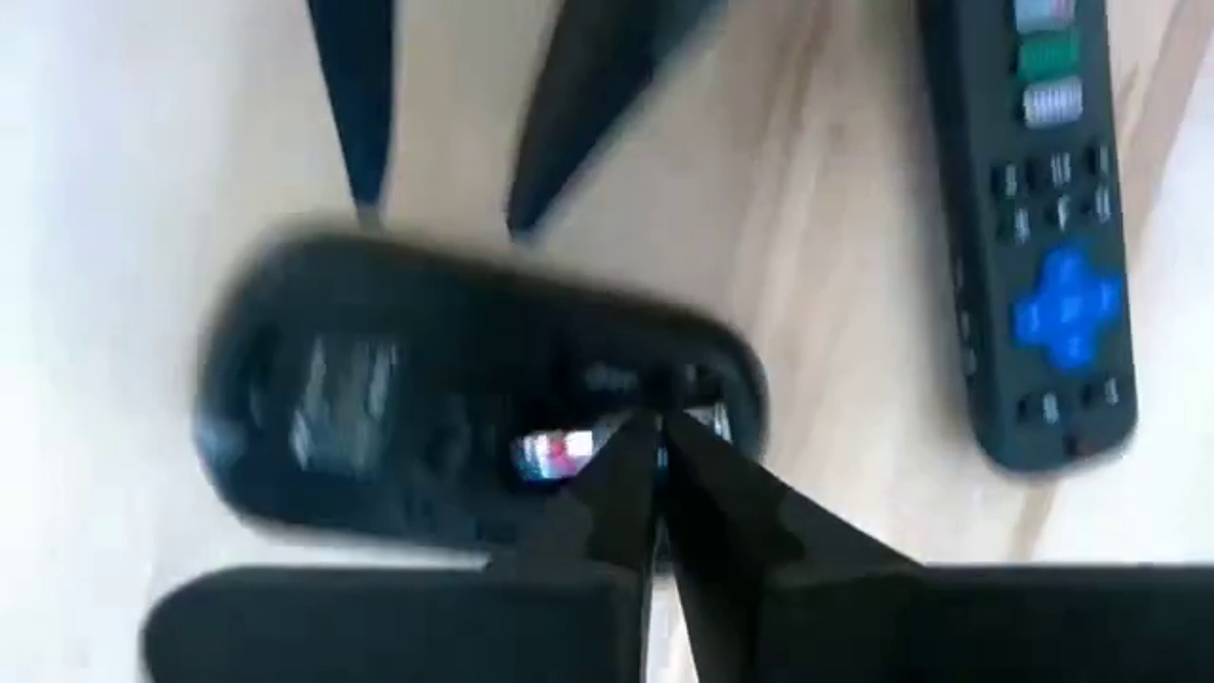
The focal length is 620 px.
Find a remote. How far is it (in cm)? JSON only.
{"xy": [1036, 226], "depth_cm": 14.6}
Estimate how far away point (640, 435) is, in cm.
9.4
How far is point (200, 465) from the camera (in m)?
0.137
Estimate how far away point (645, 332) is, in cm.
13.2
